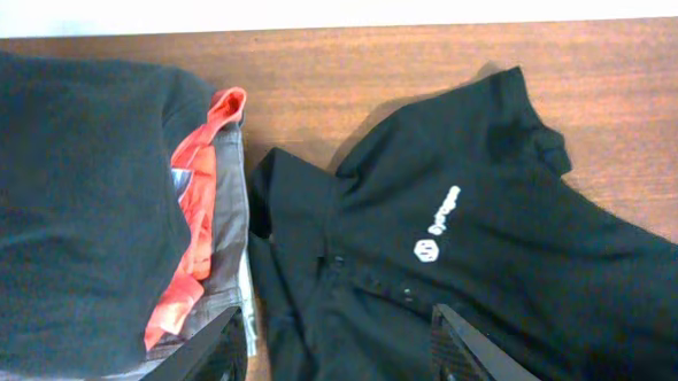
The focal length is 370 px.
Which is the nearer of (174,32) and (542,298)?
(542,298)

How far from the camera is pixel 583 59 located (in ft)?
1.534

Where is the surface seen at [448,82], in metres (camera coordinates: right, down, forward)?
(0.132, -0.130, 0.447)

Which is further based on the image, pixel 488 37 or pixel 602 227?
pixel 488 37

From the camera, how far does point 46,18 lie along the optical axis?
1.338 feet

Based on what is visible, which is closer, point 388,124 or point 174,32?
point 388,124

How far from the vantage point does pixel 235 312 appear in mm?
88

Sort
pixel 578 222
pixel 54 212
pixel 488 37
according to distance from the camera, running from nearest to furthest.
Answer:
pixel 54 212 → pixel 578 222 → pixel 488 37

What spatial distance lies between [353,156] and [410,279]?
14.1cm

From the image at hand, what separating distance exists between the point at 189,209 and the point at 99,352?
12.3 centimetres

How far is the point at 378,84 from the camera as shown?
1.444 feet

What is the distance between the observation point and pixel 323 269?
0.367m

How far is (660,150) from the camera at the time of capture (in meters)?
0.440

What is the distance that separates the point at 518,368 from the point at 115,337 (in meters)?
0.285

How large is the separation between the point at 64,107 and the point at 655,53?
0.665 m

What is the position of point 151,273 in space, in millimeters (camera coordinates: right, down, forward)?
(-140, 62, 277)

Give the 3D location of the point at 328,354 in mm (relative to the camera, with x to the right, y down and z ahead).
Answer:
(-10, 154, 350)

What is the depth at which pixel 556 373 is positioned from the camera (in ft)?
1.154

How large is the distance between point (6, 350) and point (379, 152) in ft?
1.088

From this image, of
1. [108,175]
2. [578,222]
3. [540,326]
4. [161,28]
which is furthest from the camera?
[161,28]

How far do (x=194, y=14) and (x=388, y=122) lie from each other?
25.1 centimetres

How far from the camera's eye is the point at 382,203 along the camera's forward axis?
0.387 m

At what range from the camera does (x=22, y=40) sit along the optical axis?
0.428m
